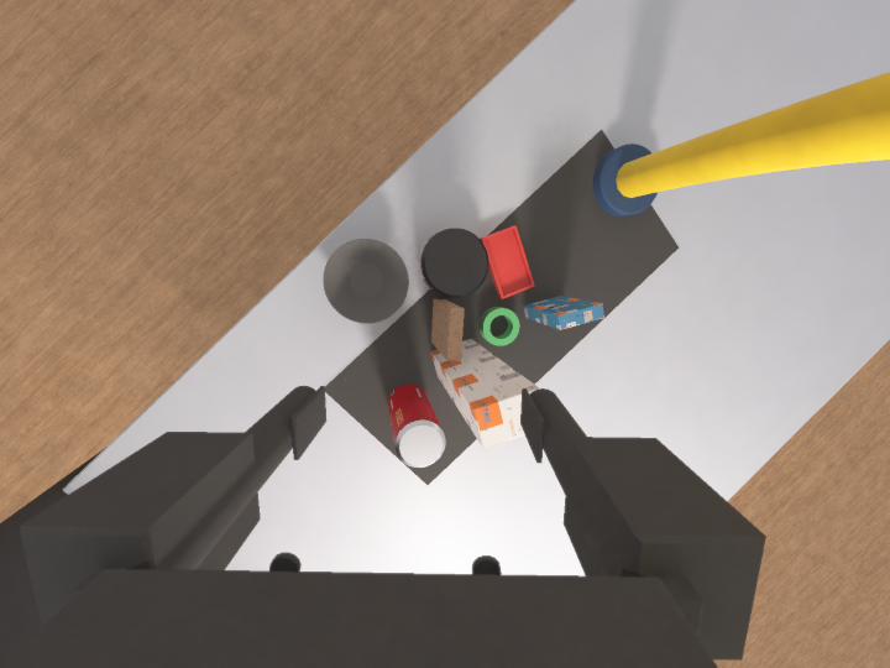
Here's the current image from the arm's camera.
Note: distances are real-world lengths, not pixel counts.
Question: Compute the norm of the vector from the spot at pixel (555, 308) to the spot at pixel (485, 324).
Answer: 9.2 centimeters

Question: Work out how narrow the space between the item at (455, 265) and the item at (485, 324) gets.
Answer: 3.8 centimeters

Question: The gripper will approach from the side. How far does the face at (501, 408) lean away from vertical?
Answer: 89 deg

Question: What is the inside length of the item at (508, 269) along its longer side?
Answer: 7.7 centimeters

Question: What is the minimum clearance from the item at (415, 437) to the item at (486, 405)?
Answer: 2.6 centimeters

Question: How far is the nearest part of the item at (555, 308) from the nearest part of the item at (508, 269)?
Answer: 2.2 centimeters

